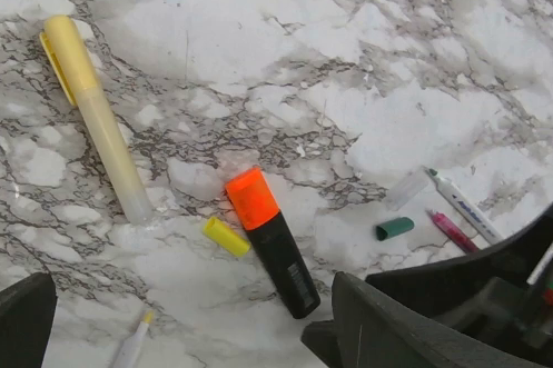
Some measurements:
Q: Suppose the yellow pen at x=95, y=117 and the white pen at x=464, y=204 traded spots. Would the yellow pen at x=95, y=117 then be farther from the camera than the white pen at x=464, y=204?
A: Yes.
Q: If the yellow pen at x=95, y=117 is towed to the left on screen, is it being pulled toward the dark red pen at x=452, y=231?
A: No.
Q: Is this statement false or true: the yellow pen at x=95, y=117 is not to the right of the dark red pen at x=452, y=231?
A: True.
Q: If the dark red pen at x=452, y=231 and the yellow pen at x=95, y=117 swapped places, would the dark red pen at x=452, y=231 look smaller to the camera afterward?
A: No.
